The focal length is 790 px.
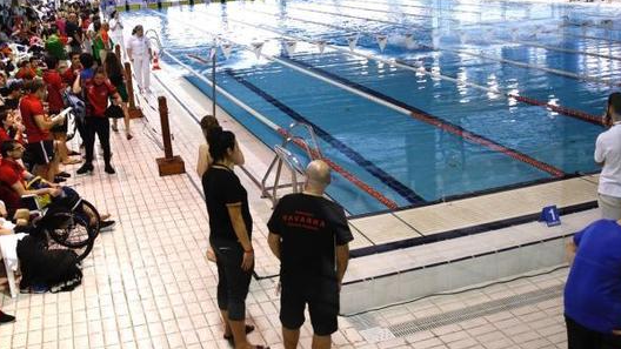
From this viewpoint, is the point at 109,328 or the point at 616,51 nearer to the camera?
the point at 109,328

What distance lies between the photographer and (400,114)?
11.7 meters

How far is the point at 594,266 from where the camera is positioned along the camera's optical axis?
3319 mm

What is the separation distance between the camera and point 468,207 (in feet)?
22.1

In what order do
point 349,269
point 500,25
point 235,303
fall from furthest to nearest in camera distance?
1. point 500,25
2. point 349,269
3. point 235,303

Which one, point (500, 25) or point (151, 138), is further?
point (500, 25)

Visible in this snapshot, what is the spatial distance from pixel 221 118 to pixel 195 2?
111 ft

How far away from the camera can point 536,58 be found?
1616cm

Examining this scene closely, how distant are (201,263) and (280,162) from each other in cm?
117

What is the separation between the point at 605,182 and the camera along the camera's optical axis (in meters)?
5.27

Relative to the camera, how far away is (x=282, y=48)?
20354 mm

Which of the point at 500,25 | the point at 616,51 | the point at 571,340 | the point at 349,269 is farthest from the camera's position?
the point at 500,25

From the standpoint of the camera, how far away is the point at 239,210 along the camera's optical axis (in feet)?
14.0

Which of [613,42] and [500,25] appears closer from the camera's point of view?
[613,42]

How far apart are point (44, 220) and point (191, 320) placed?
174cm

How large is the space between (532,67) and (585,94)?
2.78m

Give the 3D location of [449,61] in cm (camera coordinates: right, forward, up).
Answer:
(288, 1633, 233)

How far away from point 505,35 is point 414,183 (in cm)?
1279

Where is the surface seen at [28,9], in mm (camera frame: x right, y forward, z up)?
(-9661, 26985, 5647)

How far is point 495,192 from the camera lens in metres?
7.22

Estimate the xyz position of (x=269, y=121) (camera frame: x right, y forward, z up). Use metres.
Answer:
(-0.61, 11.93, 0.80)

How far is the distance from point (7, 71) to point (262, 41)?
7.83m

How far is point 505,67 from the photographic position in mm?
15226
